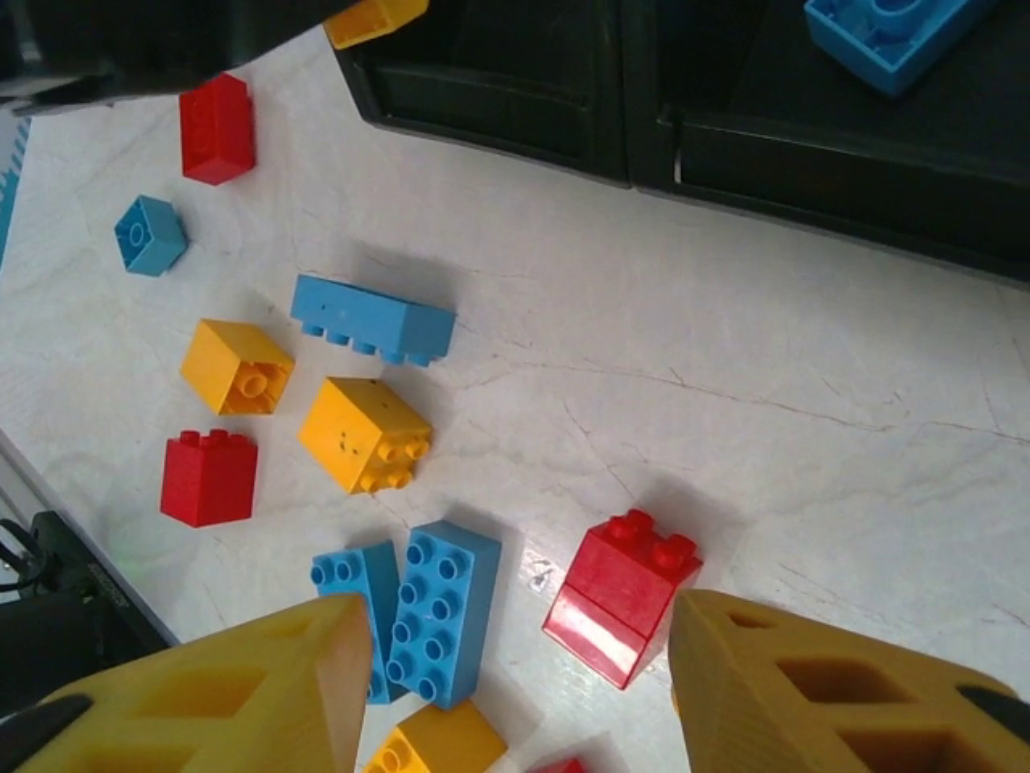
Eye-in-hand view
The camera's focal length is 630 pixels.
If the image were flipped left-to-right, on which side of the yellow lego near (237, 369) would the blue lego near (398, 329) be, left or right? left
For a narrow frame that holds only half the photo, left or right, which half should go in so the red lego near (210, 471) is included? left
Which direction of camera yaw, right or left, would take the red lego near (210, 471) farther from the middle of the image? right
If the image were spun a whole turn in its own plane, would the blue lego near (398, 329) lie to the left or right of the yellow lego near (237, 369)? right
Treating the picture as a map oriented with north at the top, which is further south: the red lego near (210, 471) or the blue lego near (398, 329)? the red lego
